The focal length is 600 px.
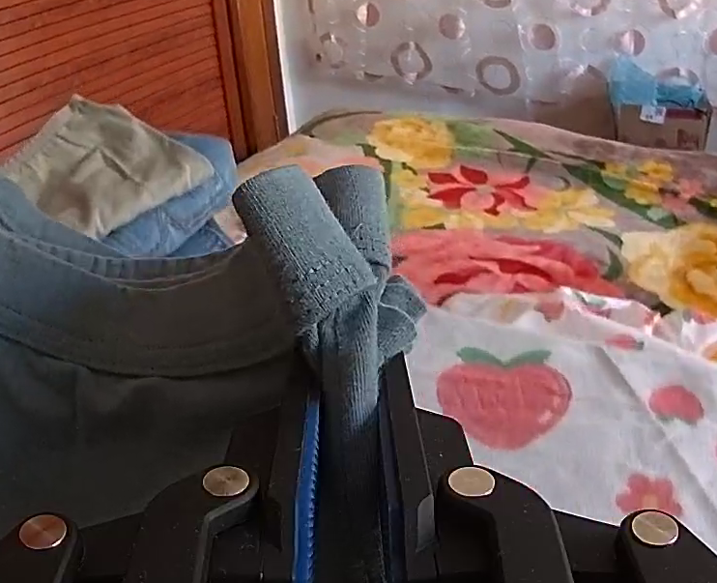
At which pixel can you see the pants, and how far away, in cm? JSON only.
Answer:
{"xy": [13, 398], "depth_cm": 15.3}

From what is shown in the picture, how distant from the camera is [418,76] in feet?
6.786

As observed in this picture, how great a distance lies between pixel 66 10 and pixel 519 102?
4.954ft

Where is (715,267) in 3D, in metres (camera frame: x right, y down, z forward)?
(0.589, -0.025, 0.879)

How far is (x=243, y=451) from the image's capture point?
0.293ft

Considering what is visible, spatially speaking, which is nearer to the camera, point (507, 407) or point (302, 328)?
point (302, 328)

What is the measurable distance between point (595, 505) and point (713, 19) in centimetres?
180.7

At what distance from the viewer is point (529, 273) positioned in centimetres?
91.8

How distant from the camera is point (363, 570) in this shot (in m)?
0.098

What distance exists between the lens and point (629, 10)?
161.5 cm

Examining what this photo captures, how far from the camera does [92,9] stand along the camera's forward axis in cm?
93.0

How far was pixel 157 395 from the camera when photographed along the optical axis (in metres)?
0.147

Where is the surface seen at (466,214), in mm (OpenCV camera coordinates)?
(194, -137, 1077)

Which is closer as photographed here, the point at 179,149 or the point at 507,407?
the point at 507,407

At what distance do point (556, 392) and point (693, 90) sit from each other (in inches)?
66.47

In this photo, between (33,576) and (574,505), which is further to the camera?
(574,505)

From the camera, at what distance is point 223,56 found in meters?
1.272

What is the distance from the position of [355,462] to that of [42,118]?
1.021 m
